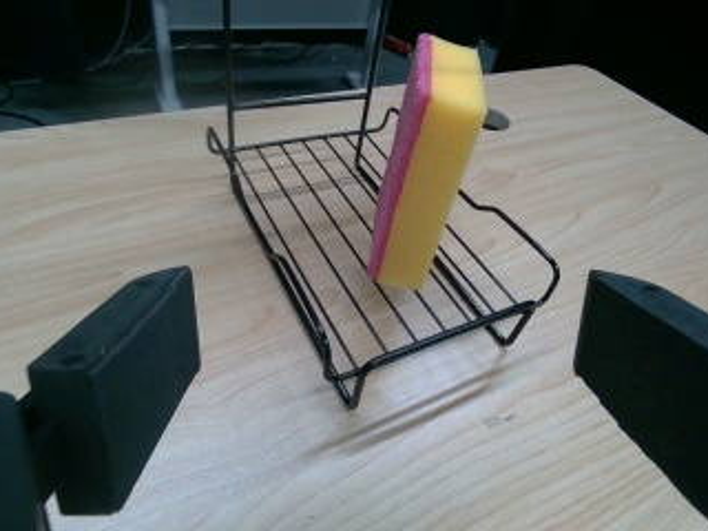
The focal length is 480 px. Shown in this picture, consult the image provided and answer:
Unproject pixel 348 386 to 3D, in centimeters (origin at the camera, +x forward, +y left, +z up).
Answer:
(25.6, 0.3, -6.4)

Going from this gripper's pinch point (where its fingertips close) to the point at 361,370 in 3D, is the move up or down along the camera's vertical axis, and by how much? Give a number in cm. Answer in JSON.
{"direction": "down", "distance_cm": 4.0}

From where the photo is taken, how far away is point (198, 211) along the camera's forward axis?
0.331 m

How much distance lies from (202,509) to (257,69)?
76.15 inches

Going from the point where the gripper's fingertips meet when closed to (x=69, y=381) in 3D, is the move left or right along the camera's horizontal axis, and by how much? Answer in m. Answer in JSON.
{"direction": "left", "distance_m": 0.043}

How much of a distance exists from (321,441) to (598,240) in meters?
0.278

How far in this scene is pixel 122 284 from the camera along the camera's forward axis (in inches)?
10.94

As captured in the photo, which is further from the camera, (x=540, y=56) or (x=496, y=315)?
(x=540, y=56)

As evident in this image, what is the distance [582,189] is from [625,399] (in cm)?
39.4

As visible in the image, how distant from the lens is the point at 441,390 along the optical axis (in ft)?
0.869

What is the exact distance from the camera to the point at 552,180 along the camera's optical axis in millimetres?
436

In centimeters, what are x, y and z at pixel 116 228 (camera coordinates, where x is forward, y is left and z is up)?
(30.7, 15.5, 2.4)

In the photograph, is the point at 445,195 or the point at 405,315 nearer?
the point at 445,195

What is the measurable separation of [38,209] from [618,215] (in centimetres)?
44.5

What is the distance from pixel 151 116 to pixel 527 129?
364 mm

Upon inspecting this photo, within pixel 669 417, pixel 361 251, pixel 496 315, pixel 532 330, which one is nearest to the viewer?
pixel 669 417

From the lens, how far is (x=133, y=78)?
166.9 centimetres

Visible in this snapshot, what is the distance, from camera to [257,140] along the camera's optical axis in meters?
0.405

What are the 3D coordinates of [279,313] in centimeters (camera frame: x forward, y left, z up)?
(28.3, 4.4, -2.8)

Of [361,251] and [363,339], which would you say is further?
[361,251]

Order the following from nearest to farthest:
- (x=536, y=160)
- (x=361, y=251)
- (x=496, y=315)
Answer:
(x=496, y=315) < (x=361, y=251) < (x=536, y=160)

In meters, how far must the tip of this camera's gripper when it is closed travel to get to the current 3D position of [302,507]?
0.142

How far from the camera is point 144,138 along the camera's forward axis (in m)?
0.381

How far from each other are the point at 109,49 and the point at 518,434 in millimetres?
1933

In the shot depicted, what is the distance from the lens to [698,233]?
0.413 metres

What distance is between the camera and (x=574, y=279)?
1.134 feet

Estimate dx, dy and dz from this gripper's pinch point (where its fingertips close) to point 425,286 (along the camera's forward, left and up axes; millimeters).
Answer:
(204, -40, -6)
